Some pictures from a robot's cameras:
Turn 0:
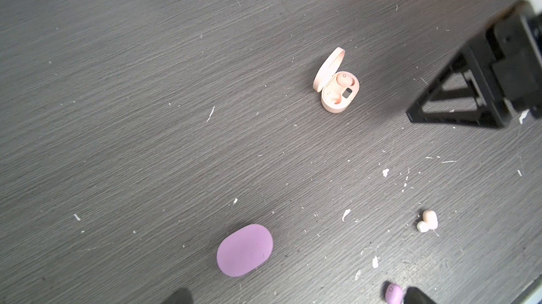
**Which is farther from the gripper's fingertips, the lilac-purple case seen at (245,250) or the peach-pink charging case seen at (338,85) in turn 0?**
peach-pink charging case

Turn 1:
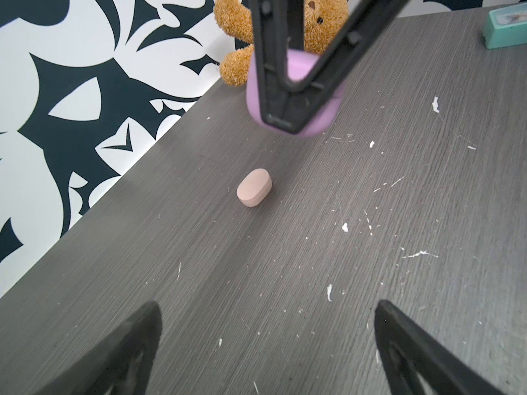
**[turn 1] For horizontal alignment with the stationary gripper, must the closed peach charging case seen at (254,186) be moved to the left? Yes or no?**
No

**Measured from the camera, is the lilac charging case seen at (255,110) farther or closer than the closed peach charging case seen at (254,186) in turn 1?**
closer

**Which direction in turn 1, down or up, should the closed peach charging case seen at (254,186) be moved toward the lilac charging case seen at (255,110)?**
up

